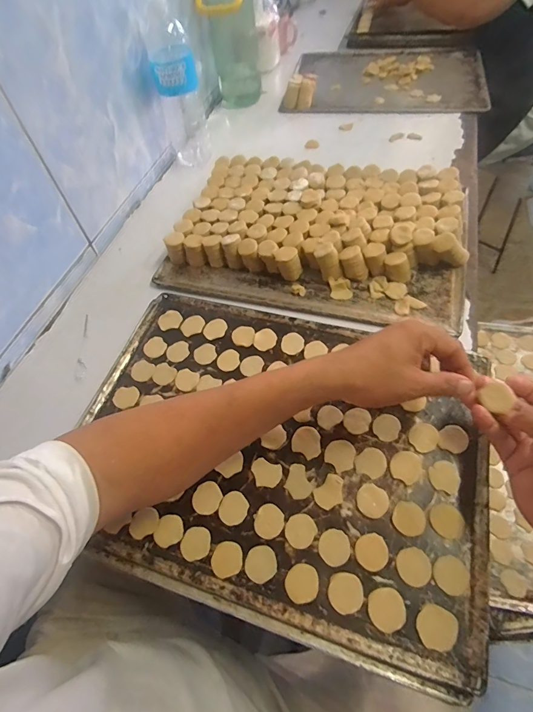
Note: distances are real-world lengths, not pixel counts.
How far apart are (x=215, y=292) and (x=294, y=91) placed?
2.029 feet

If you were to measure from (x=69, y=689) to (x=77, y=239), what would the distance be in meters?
0.568

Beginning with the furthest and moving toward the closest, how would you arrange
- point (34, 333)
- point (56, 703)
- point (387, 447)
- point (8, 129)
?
point (34, 333) > point (8, 129) > point (387, 447) > point (56, 703)

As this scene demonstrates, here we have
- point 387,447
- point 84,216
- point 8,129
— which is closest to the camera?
point 387,447

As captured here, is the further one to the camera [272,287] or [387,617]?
[272,287]

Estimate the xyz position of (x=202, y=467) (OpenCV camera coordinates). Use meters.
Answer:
(-0.059, 0.103, 0.343)

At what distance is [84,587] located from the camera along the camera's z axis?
18.79 inches

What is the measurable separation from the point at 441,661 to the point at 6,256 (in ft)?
2.121

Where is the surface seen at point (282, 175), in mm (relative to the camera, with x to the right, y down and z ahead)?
(29, -321, 660)

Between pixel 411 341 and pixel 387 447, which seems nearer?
pixel 411 341

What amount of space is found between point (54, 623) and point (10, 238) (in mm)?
496

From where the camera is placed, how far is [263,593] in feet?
1.127

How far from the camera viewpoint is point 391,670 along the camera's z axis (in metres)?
0.305

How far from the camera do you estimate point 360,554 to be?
0.352 meters

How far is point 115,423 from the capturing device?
31.6 centimetres

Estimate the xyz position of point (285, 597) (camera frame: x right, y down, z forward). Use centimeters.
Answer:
(1.8, 22.1, 34.0)

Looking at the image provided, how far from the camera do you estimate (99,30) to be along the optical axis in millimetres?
554

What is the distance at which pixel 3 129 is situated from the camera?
447 millimetres

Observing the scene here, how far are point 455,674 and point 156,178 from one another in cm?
86.1

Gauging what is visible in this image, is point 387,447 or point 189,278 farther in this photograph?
point 189,278

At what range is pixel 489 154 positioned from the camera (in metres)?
1.159

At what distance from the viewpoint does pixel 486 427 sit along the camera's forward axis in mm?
361

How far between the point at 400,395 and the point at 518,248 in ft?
6.175
